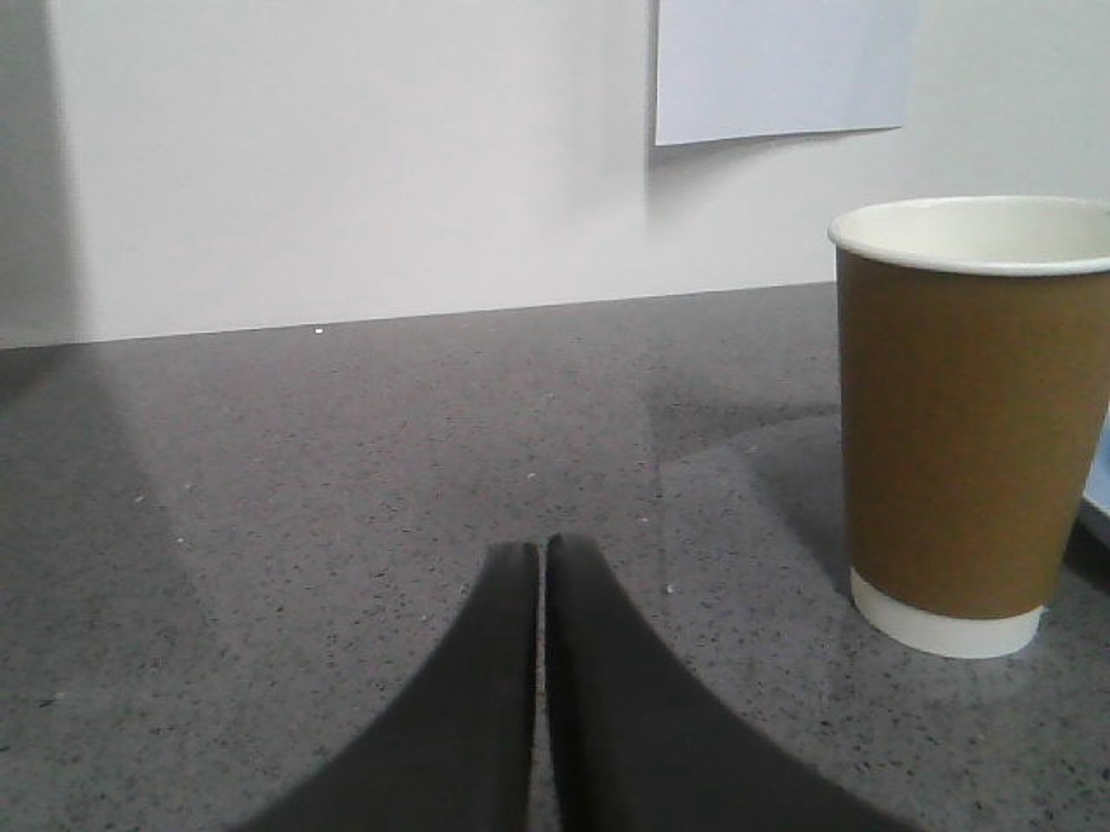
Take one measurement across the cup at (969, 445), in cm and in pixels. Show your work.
Physical size ~ 15.0 cm
Edges: (969, 198), (969, 657)
Size in the image = 657 - 198 = 459 px
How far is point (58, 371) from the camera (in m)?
0.553
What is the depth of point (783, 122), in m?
0.603
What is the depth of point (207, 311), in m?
0.641
